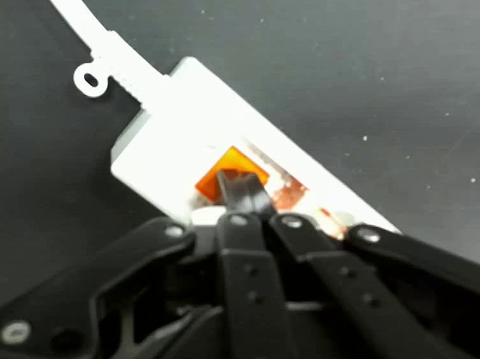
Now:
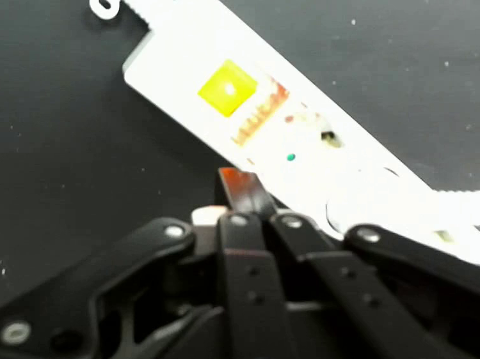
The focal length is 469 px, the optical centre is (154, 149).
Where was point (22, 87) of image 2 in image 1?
[0, 168]
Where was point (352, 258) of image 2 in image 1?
on the gripper
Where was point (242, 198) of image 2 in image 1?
on the gripper
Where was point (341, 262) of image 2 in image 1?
on the gripper
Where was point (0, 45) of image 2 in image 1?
out of view
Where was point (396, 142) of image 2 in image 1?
hidden
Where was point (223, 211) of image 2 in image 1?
on the gripper
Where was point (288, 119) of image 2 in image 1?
hidden
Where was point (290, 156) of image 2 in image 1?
hidden
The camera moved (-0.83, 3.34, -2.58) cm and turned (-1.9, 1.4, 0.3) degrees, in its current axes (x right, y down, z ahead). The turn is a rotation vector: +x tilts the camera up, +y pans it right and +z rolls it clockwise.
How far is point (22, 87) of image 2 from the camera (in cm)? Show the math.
Match in image 1: (0, 168)
Lens distortion: small
Without the rotation = (0, 168) rotated by (1.9, -1.4, -0.3) degrees = (-13, 153)
Shift in y = 153 − 87 = 66 px
Pixels from centre = 153 − 149 = 4 px
Depth = (focal length × move down − pixels from centre × move ahead) ÷ shift = (469 × 3.34 − 4 × (-2.58)) ÷ 66 = (1566.46 − (-10.32)) ÷ 66 = 1576.78 ÷ 66 = 23.9 cm
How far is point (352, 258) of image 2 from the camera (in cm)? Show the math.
Match in image 1: it moves with the camera, so can't triangulate
Depth by eye ≈ 10.3 cm
